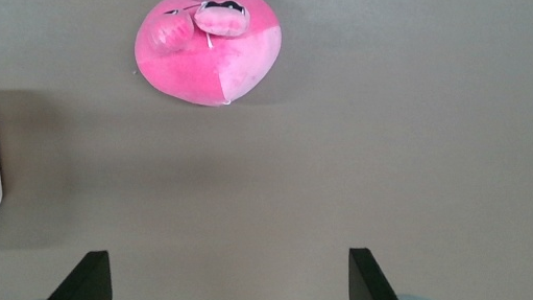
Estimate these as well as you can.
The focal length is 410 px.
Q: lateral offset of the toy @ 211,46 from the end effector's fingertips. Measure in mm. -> Roughly 37 millimetres to the left for the toy @ 211,46.
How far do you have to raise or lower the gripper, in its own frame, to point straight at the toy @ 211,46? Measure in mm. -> The gripper's vertical error to the toy @ 211,46, expressed in its own frame, is 94 millimetres up.
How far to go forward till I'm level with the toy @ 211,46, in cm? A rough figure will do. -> Roughly 30 centimetres.
